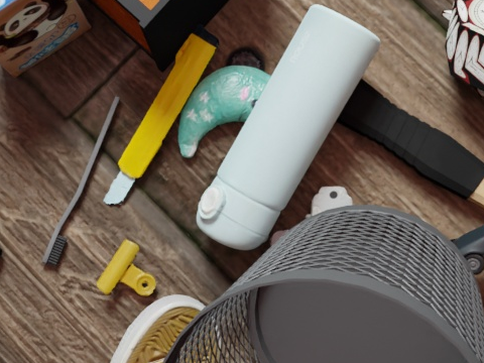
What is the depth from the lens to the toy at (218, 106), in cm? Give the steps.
Opposite edges: (177, 139), (269, 75)
Real size across the line of sight: about 10.0 cm
Apparent size = sqrt((269 - 177)^2 + (139 - 75)^2) = 112 px
Focal length: about 930 px
Distance = focal length * real size / apparent size = 930 * 10.0 / 112 = 83.0 cm
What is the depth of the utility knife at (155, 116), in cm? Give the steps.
Opposite edges: (207, 32), (113, 205)
Real size across the line of sight: about 17.6 cm
Apparent size = sqrt((207 - 113)^2 + (205 - 32)^2) = 197 px
Distance = focal length * real size / apparent size = 930 * 17.6 / 197 = 83.1 cm
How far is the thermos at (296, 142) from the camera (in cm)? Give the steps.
Opposite edges: (348, 17), (218, 243)
Real size across the line of sight: about 21.8 cm
Apparent size = sqrt((348 - 218)^2 + (243 - 17)^2) = 261 px
Distance = focal length * real size / apparent size = 930 * 21.8 / 261 = 77.7 cm
